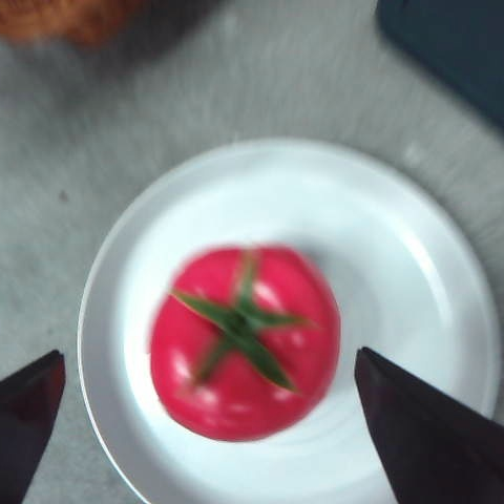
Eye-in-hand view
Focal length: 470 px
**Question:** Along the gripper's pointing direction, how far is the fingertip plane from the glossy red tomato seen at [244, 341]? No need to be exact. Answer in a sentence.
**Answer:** The glossy red tomato seen at [244, 341] lies ahead of the gripper tips, along the gripper axis, by 45 mm.

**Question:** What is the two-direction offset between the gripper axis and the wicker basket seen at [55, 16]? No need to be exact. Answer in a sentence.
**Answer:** You point straight at the wicker basket seen at [55, 16] after moving 73 mm left and 94 mm up.

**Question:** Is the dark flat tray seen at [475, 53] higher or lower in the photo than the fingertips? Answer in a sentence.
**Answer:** The dark flat tray seen at [475, 53] is higher in the photo.

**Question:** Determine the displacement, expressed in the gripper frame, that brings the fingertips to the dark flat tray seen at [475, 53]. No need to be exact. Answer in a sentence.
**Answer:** My fingers reach the dark flat tray seen at [475, 53] once I move 126 mm right, 78 mm up and 142 mm forward.

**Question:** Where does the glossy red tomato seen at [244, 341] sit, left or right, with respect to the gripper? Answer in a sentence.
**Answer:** The side of the gripper that the glossy red tomato seen at [244, 341] is on is the right.

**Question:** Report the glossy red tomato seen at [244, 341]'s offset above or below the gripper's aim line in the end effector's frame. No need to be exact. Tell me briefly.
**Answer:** It's 21 mm down in the gripper's frame.

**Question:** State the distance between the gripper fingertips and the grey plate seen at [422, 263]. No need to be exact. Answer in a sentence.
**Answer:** The Euclidean distance from the gripper fingertips to the grey plate seen at [422, 263] is 134 mm.

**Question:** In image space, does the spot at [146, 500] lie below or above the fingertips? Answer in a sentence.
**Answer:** In the picture, the spot at [146, 500] is below the fingertips.

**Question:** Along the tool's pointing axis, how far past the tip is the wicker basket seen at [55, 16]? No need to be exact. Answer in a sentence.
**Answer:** The remaining forward travel before the fingers are even with the wicker basket seen at [55, 16] is 142 mm.

